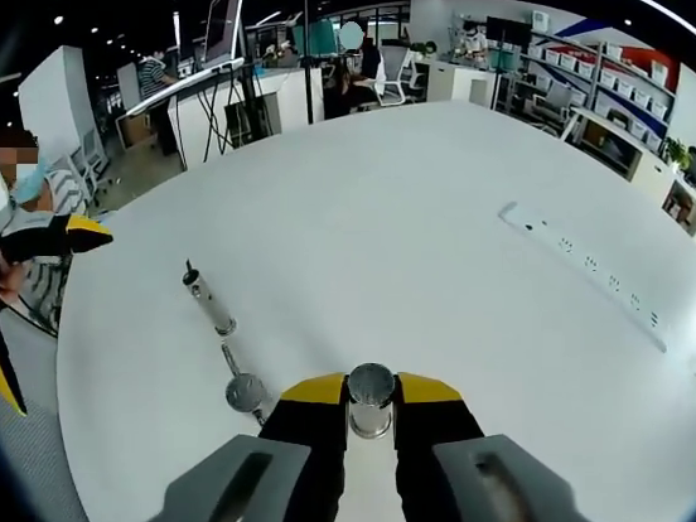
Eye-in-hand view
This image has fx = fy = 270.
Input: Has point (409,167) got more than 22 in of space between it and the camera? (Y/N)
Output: N
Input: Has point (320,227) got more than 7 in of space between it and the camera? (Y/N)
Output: Y
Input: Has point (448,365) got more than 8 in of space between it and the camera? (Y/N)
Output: N
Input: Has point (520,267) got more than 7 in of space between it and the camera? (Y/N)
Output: Y
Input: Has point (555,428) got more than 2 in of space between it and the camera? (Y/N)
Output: Y
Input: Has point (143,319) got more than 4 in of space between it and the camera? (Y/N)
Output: Y
